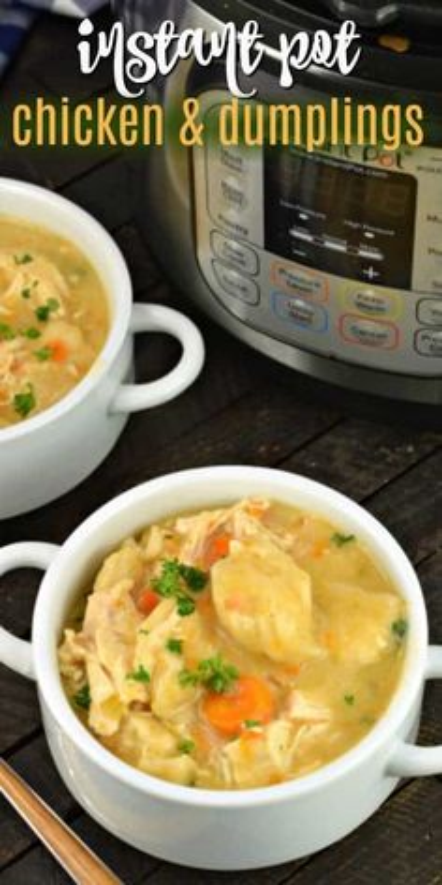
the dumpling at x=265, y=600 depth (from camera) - 104.1 centimetres
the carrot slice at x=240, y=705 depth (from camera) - 103.2 centimetres
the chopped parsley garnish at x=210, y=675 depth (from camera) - 103.5 centimetres
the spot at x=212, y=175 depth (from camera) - 111.0 centimetres
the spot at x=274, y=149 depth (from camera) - 107.8 centimetres
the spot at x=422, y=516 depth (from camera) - 116.7 centimetres
